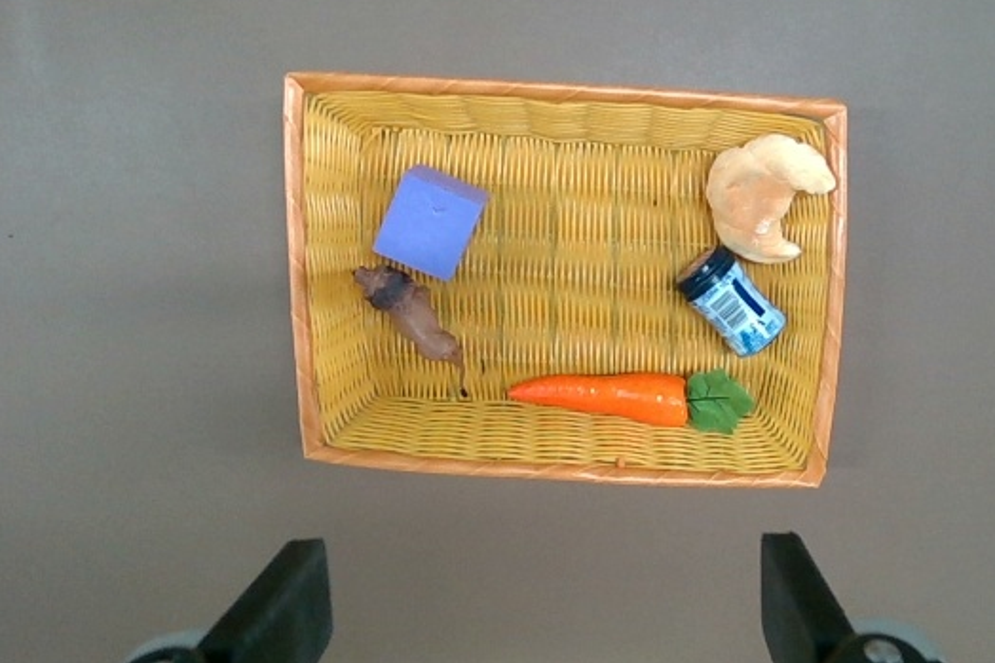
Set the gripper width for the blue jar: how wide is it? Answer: Approximately 42mm
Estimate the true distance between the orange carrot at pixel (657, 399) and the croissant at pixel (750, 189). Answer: Approximately 174mm
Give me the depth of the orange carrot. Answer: Approximately 564mm
